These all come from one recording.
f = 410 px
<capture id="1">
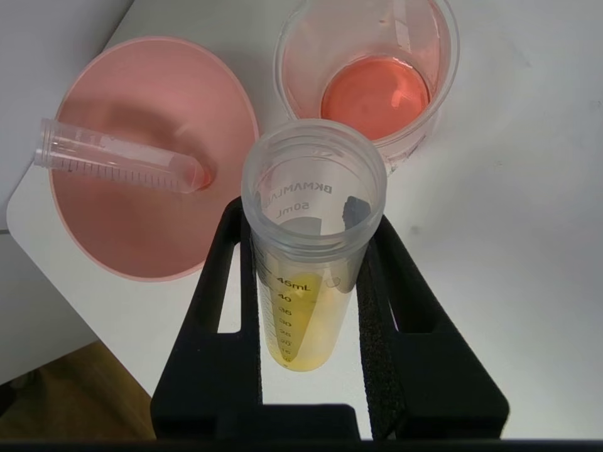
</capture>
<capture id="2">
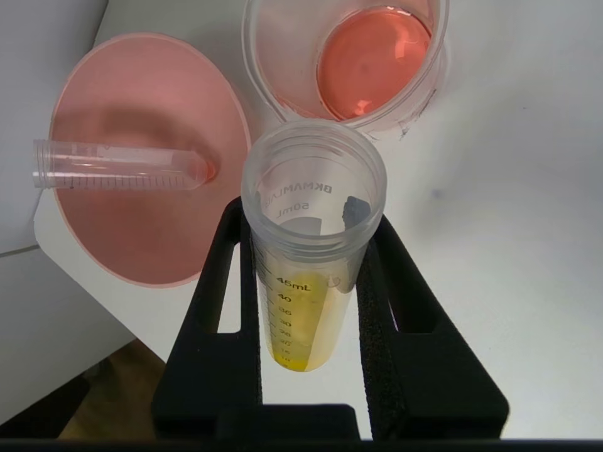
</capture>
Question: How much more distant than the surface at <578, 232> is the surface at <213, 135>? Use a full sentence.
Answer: The extra depth of the surface at <213, 135> over the surface at <578, 232> is 2.0 in.

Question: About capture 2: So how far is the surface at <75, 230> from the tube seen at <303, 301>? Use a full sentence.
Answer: The surface at <75, 230> and the tube seen at <303, 301> sit about 8.2 in from each other.

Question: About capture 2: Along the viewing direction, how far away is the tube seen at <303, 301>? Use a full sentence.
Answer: The tube seen at <303, 301> lies at roughly 4.6 in from the camera.

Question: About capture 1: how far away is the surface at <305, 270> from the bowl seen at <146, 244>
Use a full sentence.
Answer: The real-world distance between the bowl seen at <146, 244> and the surface at <305, 270> is approximately 8.3 in.

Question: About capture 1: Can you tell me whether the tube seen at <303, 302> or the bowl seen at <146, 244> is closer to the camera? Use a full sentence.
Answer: Comparing the tube seen at <303, 302> with the bowl seen at <146, 244>, the nearer to the camera is the tube.

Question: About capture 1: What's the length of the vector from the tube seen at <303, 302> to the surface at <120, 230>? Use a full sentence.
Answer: Between the tube seen at <303, 302> and the surface at <120, 230>, the distance is 8.3 in.

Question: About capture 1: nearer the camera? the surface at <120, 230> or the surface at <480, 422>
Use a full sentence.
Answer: Looking at the surface at <120, 230> and the surface at <480, 422>, the camera sits closer to the surface at <480, 422>.

